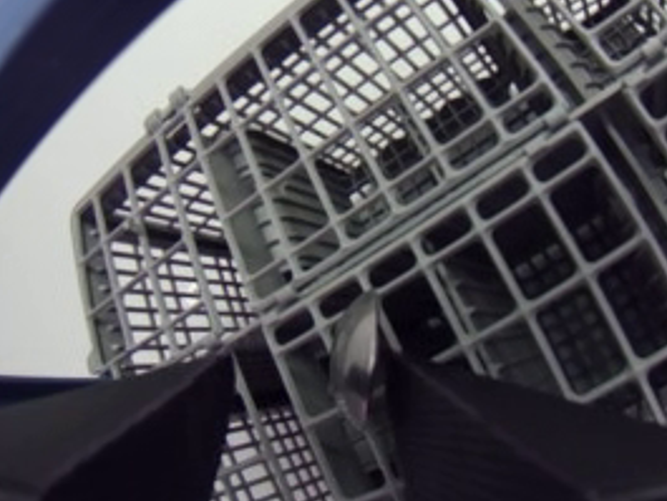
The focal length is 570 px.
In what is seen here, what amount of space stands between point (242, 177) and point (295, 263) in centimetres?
3.8

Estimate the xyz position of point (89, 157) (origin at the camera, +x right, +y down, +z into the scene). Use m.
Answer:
(-0.179, -0.067, 0.388)

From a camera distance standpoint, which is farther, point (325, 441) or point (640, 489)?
point (325, 441)

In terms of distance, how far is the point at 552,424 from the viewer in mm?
62

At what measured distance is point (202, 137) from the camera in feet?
0.54

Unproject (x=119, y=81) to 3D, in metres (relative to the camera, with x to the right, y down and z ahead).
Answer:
(-0.155, -0.122, 0.381)

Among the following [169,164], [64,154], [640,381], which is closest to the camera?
[640,381]

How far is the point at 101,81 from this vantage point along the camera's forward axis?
0.40 m

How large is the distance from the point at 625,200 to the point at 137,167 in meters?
0.14

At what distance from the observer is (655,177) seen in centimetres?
10.4

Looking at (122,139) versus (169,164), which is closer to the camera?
(169,164)

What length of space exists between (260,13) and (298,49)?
0.617 feet

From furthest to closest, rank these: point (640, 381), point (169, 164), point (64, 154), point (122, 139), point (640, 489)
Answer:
point (64, 154), point (122, 139), point (169, 164), point (640, 381), point (640, 489)

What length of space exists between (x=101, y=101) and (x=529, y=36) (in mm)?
351

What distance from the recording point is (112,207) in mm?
181

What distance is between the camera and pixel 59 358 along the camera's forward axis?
38.0 centimetres

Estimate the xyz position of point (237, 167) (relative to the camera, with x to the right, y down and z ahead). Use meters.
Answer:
(-0.028, -0.024, 0.163)

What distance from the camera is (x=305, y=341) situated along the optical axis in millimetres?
134

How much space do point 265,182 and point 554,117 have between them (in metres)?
0.08

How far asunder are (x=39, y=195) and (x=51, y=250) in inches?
2.18

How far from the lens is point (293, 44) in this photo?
153 mm

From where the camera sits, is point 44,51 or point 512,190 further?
point 512,190

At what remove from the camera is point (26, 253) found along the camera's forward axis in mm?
421
